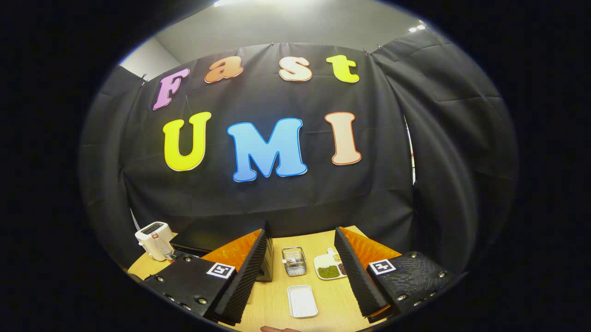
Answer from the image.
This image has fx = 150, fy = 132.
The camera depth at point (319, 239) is 0.622m.
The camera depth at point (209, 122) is 0.603m.
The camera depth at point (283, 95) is 0.657m.
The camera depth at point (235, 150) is 0.638m.
